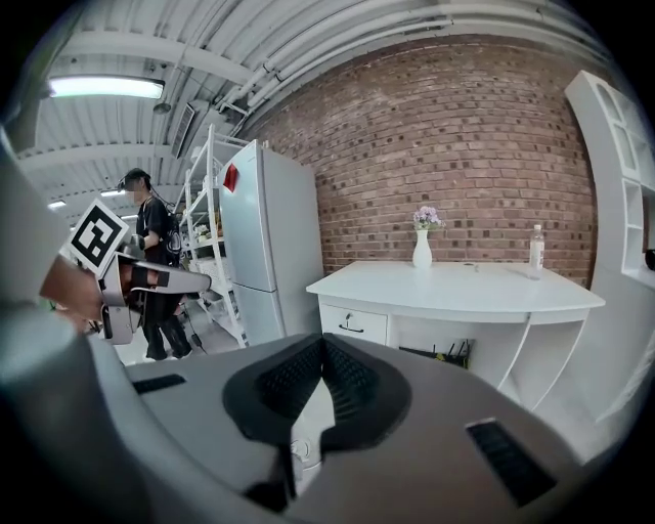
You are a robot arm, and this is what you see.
**How far apart, point to point, are the spot at pixel (259, 236) and the spot at pixel (246, 261) (meters)?**
0.225

**Need depth of the spot at pixel (245, 178) from the camera. [meters]**
0.739

**Can you tell how far the spot at pixel (298, 188) is from the camera (meters)?**
0.963

